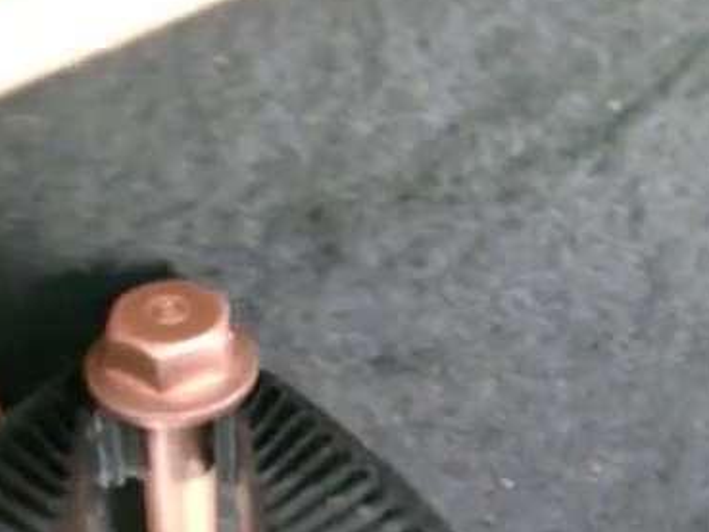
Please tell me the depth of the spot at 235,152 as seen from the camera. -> 0.117 m
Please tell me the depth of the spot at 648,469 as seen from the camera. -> 0.162 m
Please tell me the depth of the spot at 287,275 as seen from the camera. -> 0.128 m
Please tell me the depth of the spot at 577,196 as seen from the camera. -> 0.132 m
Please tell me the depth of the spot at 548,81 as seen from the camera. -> 0.122 m
